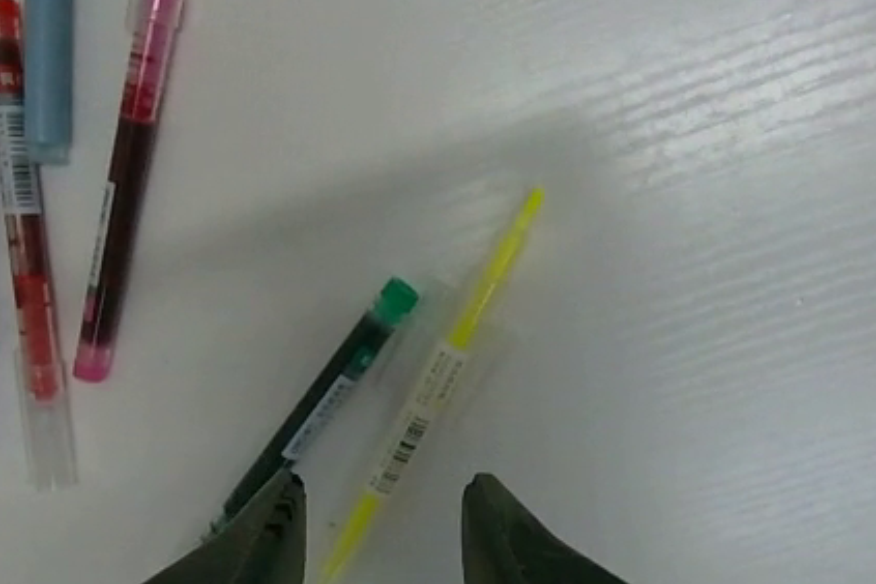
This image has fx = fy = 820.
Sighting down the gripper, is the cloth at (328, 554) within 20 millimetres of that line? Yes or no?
not found
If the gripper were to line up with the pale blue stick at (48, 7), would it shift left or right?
left
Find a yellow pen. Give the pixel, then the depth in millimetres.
(435, 390), 219 millimetres
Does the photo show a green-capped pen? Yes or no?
yes
